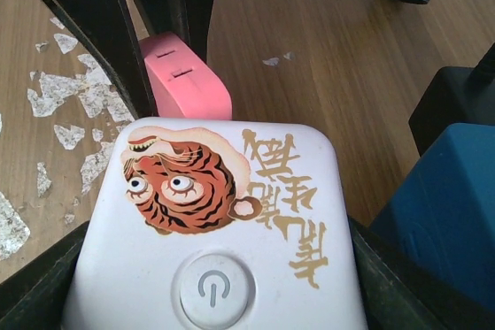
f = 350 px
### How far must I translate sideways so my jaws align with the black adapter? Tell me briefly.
Approximately 8.8 cm to the right.

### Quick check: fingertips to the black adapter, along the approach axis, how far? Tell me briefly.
4.3 cm along the approach axis.

